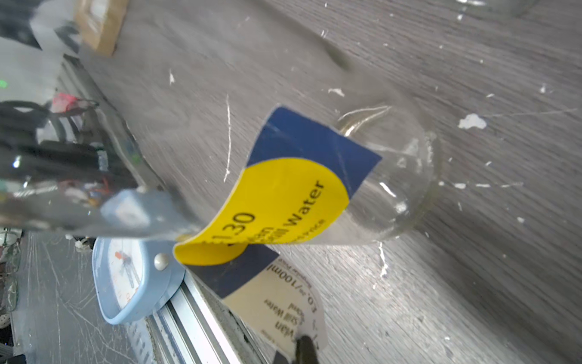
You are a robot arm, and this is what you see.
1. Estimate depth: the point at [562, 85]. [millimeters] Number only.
114
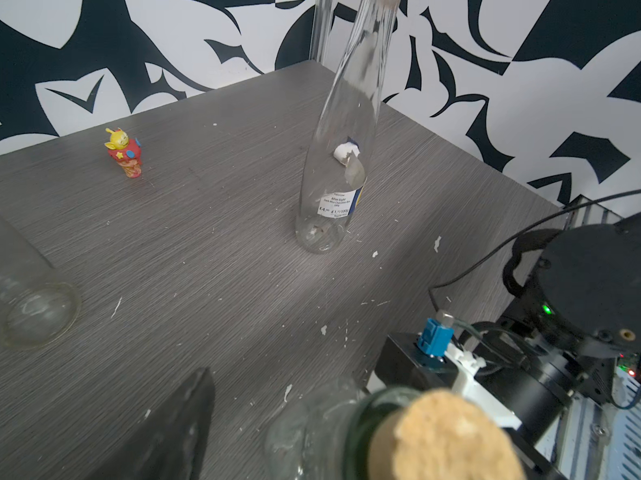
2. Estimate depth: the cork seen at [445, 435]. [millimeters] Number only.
76
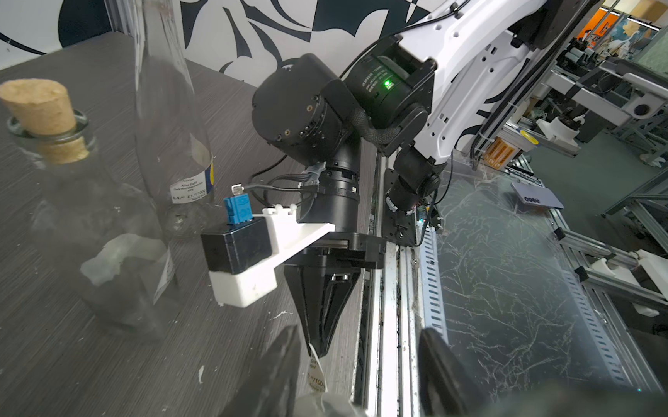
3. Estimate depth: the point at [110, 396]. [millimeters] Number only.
284
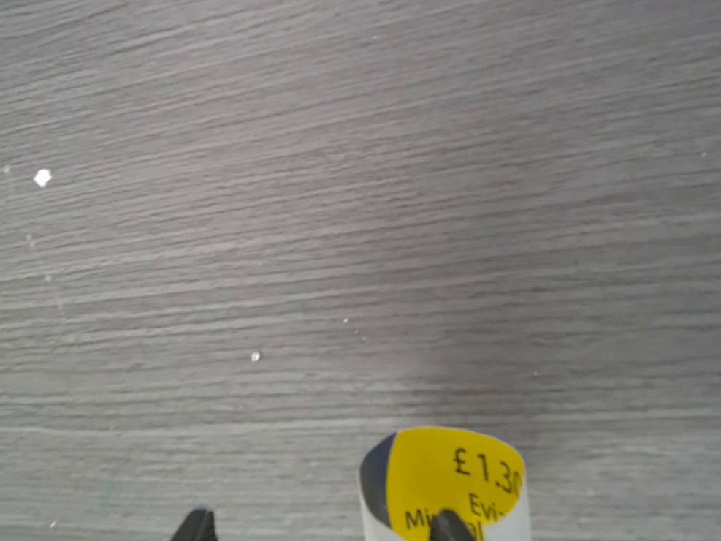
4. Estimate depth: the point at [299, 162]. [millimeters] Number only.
176
